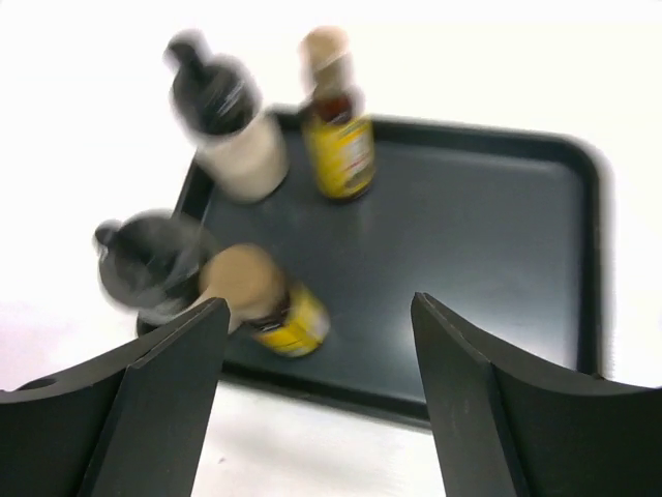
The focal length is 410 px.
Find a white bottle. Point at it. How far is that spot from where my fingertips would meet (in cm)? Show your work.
Where the fingertips would meet: pixel (319, 305), depth ≈ 14.9 cm
White bottle: pixel (240, 142), depth ≈ 29.5 cm
Forward = object depth − fingertip depth = 29.5 − 14.9 = 14.6 cm
Right of the fingertips ≈ -6.2 cm
Down from the fingertips ≈ -9.9 cm
Total distance = √(forward² + right² + down²) = √(14.6² + (-6.2)² + (-9.9)²) = 18.7 cm
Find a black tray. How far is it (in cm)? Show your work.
Location: (474, 217)
Edges: (379, 414), (398, 122)
Apparent size = √((398 − 379)² + (414 − 122)²) = 293 px
True size ≈ 23.7 cm
Depth = focal length × true size / apparent size = 410 × 23.7 / 293 = 33.2 cm
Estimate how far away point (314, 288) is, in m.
0.33
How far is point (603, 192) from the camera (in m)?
0.31
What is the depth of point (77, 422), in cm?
6.3
